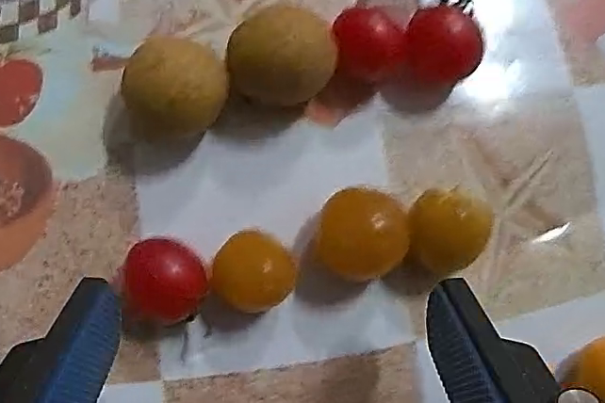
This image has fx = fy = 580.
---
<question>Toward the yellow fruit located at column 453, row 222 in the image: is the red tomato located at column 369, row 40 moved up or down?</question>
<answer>Down.</answer>
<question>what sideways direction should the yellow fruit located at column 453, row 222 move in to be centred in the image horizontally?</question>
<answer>Left.</answer>
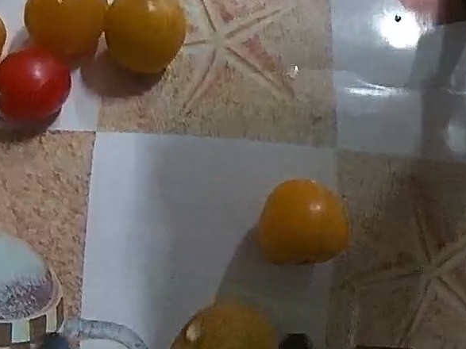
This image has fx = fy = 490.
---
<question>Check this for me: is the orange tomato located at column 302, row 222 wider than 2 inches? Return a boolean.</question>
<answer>False</answer>
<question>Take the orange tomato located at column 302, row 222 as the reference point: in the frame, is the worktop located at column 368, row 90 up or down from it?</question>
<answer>Up.</answer>
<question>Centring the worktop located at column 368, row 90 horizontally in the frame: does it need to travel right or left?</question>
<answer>Left.</answer>
